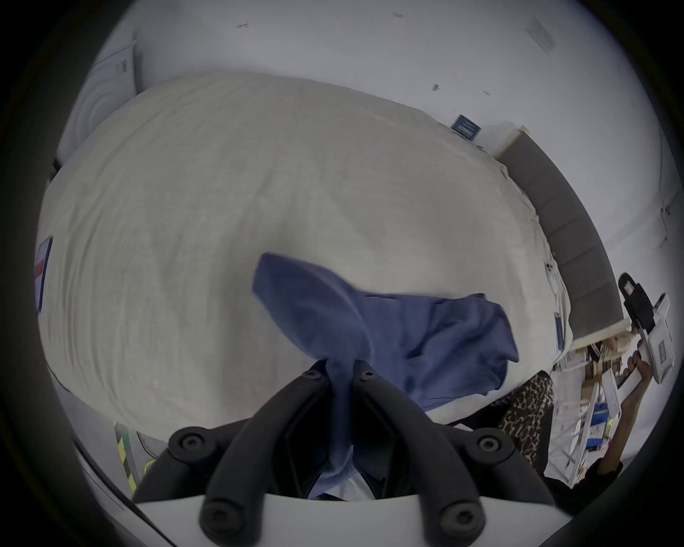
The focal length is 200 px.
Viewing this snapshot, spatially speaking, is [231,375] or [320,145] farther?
[320,145]

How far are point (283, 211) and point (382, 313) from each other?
199 mm

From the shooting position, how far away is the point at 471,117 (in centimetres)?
76.3

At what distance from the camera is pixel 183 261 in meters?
0.20

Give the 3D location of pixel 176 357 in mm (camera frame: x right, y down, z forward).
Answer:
(-188, 94, 164)

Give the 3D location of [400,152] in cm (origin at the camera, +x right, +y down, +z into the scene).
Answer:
(15.2, -31.8, 45.3)

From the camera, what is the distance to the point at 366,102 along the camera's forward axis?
593 mm

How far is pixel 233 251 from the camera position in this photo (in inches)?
9.15

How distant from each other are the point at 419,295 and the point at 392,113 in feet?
2.41

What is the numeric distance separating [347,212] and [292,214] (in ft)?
0.29

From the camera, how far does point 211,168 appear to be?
264mm

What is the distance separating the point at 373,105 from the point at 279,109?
408 mm

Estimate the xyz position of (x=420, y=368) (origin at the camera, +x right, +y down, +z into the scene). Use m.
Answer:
(0.101, 0.123, 0.232)

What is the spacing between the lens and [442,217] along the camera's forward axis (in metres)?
0.39

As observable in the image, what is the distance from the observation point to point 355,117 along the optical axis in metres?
0.47

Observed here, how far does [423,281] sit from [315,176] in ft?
0.83

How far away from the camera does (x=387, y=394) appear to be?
0.236ft

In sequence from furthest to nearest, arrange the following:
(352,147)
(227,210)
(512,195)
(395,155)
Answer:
(512,195) → (395,155) → (352,147) → (227,210)

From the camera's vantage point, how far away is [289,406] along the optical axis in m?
0.06

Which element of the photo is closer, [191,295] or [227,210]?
[191,295]

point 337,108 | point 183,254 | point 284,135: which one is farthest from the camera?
point 337,108

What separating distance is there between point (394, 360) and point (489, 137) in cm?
143.0

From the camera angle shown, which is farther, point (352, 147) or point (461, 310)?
point (352, 147)
